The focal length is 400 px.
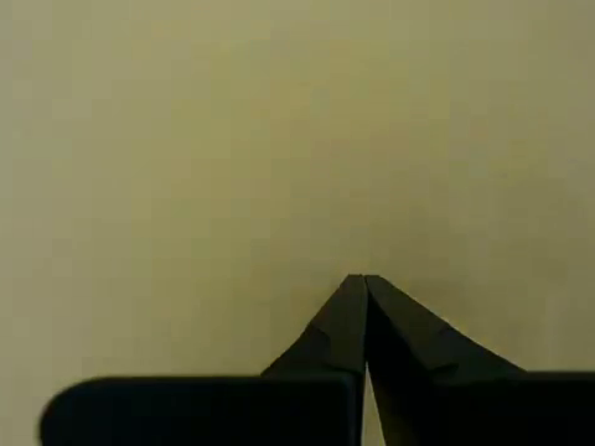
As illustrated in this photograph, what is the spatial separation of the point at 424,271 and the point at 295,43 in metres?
0.080

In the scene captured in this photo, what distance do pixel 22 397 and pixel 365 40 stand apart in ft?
0.493

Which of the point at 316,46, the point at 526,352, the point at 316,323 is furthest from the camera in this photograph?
the point at 316,46

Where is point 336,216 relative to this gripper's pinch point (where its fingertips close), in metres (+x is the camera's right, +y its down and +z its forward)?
(-0.008, -0.022, 0.009)

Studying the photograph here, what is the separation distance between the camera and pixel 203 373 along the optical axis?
117 millimetres

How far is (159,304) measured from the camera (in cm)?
12.1

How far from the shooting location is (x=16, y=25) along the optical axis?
0.144m

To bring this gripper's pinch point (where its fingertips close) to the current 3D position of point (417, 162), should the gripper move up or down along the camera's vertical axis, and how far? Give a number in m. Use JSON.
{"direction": "up", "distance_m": 0.038}

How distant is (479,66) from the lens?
115mm

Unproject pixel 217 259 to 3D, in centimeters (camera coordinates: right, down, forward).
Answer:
(-2.3, 1.1, 12.0)

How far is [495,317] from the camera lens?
105 millimetres

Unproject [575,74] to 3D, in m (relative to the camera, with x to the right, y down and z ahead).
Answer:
(0.081, -0.043, 0.109)

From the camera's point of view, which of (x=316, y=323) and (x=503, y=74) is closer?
(x=316, y=323)

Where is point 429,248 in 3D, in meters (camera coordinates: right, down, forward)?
(0.037, 0.007, 0.111)

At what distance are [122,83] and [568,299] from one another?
0.487ft

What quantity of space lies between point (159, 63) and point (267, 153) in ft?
0.154

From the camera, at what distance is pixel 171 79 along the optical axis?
13.1 cm

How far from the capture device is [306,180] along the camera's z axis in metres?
0.120

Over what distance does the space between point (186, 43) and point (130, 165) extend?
0.043 m

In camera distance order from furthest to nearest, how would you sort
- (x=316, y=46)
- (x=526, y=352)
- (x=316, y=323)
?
(x=316, y=46) → (x=526, y=352) → (x=316, y=323)

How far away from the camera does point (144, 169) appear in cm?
12.9

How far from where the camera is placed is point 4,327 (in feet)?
0.430

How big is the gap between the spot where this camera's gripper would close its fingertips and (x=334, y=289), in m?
0.011

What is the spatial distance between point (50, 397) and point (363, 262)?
103 millimetres

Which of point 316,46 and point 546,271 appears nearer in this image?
point 546,271

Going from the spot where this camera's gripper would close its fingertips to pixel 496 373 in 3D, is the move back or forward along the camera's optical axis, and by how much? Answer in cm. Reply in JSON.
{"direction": "back", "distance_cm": 5.1}

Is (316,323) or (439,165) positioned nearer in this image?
(316,323)
